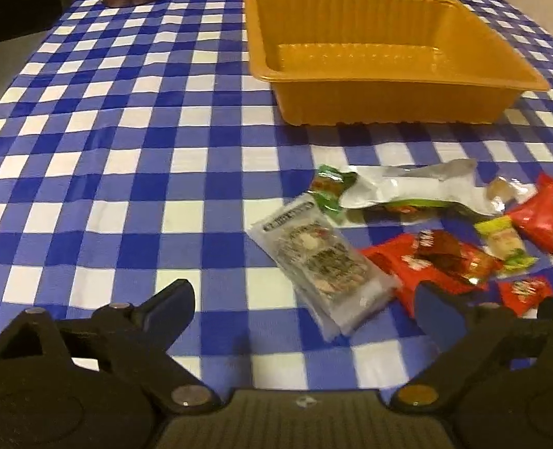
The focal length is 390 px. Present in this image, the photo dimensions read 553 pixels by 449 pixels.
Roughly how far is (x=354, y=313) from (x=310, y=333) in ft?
0.09

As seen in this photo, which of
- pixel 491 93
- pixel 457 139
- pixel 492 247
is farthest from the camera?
pixel 457 139

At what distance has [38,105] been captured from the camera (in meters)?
0.33

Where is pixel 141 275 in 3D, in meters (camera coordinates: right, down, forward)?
(-0.083, 0.032, 0.228)

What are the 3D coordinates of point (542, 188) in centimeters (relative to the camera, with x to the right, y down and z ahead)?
(20.9, -2.4, 25.1)

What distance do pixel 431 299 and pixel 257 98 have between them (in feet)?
0.90

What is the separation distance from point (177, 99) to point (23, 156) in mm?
155

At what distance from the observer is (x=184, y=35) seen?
0.42m

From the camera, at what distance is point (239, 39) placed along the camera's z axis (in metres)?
0.42

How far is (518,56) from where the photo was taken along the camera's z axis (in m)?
0.31

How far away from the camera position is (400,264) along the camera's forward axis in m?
0.21

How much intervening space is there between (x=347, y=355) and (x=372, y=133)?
0.649 feet

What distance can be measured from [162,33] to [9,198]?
288 mm

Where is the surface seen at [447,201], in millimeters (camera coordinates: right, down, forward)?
(118, -15, 250)

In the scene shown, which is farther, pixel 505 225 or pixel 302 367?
pixel 505 225

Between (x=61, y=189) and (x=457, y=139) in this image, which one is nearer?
(x=61, y=189)

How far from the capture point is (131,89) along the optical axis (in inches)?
13.79

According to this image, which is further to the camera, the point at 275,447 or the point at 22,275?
the point at 22,275

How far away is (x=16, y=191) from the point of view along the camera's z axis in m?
0.26

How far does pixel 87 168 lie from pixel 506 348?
29.9 centimetres

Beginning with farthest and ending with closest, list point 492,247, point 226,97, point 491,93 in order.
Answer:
point 226,97
point 491,93
point 492,247

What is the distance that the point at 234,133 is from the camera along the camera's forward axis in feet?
1.03

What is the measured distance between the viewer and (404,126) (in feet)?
1.07
